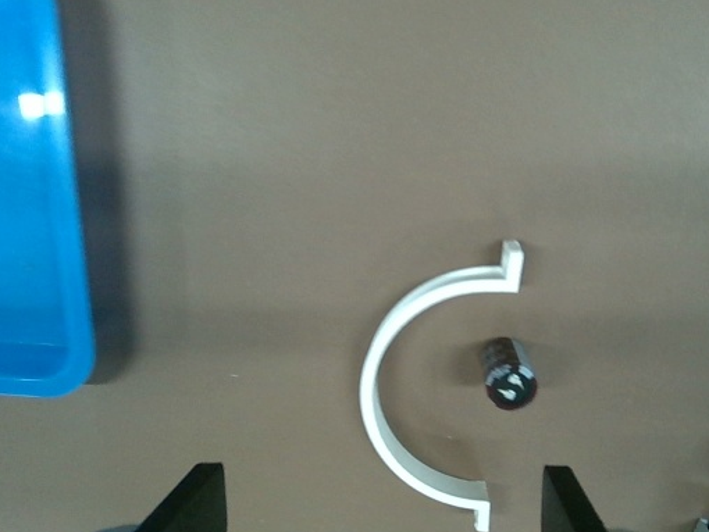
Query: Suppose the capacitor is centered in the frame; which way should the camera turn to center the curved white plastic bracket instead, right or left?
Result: Left
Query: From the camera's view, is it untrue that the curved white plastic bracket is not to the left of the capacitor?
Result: Yes
